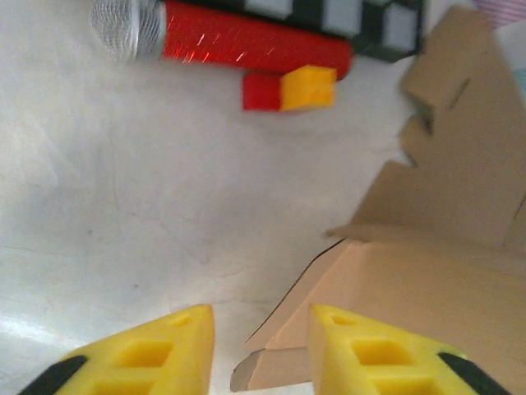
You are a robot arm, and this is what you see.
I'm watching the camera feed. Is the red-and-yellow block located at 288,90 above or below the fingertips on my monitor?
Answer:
In the photo, the red-and-yellow block located at 288,90 is above the fingertips.
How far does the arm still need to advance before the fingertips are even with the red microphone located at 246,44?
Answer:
About 22.4 centimeters, forward only.
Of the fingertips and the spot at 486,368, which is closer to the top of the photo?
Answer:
The fingertips are closer to the top edge than the spot at 486,368.
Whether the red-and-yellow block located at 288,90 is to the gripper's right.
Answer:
yes
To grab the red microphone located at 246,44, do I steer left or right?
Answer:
left
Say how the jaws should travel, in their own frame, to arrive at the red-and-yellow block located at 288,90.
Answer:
Shift 2.7 centimeters right, 3.2 centimeters up and 24.0 centimeters forward.
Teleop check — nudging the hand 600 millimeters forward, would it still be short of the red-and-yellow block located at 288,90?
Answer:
no
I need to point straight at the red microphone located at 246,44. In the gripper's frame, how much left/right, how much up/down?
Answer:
To line the gripper up with the red microphone located at 246,44 in its own frame, it should move 1.0 centimeters left and 7.0 centimeters up.
